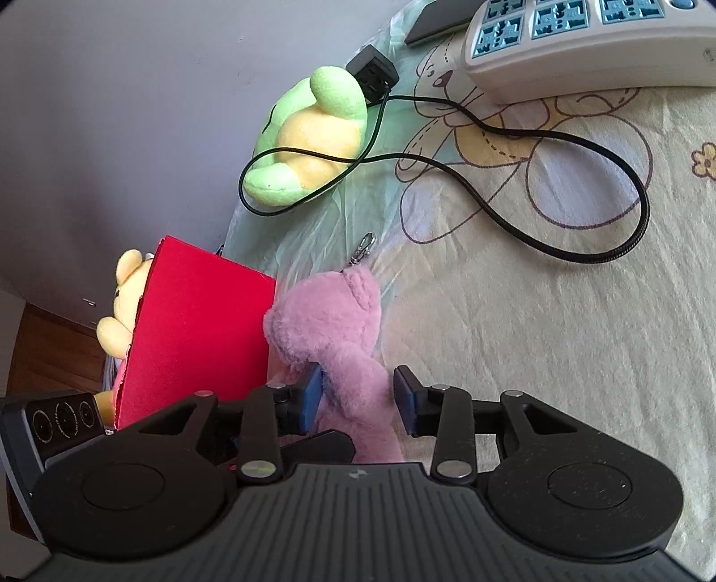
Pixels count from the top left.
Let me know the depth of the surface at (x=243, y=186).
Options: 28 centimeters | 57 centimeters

28 centimeters

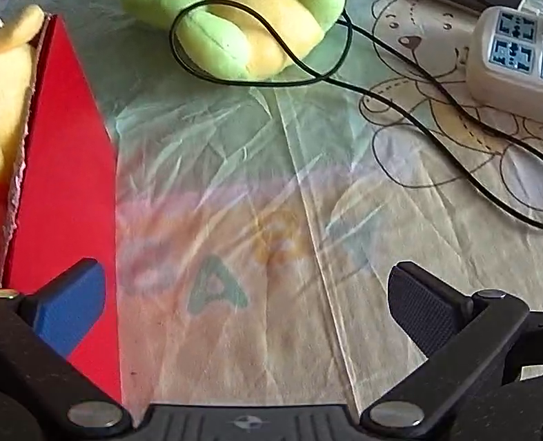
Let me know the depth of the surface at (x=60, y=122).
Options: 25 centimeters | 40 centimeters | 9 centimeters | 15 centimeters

25 centimeters

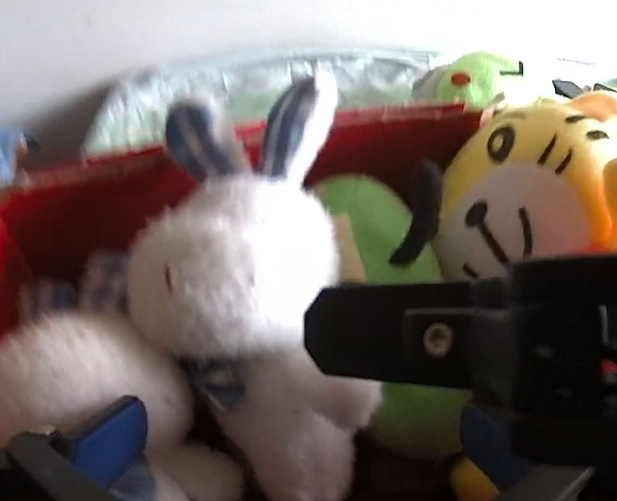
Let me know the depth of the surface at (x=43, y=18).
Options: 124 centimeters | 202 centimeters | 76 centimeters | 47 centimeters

47 centimeters

